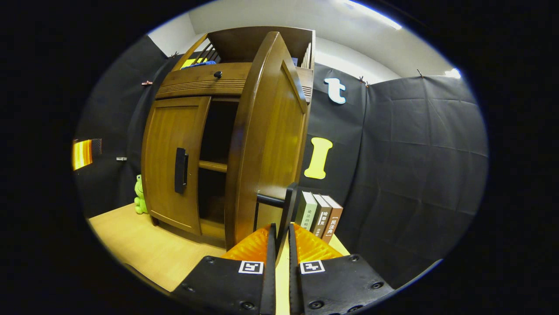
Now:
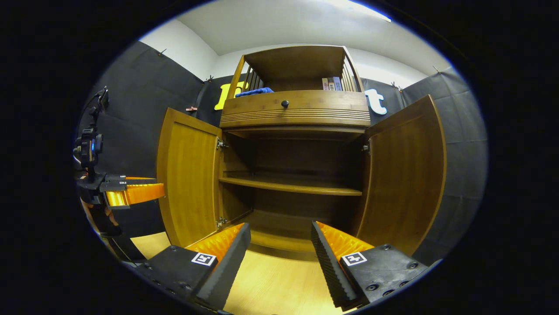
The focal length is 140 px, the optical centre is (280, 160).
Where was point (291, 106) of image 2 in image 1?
[225, 76]
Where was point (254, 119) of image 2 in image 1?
[186, 90]
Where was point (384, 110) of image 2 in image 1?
[343, 100]
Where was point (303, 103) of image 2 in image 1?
[238, 75]
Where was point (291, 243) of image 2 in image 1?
[218, 230]
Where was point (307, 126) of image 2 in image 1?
[235, 98]
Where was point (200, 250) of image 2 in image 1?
on the gripper
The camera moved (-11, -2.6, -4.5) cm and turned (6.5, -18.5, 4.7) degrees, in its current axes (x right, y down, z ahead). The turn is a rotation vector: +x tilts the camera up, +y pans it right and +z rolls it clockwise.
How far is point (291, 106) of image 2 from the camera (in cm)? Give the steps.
Same point in image 1: (225, 76)
Lens distortion: too large to triangulate
Depth ≈ 45.0 cm
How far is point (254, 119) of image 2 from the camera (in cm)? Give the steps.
Same point in image 1: (186, 90)
Lens distortion: too large to triangulate
Depth ≈ 48.0 cm
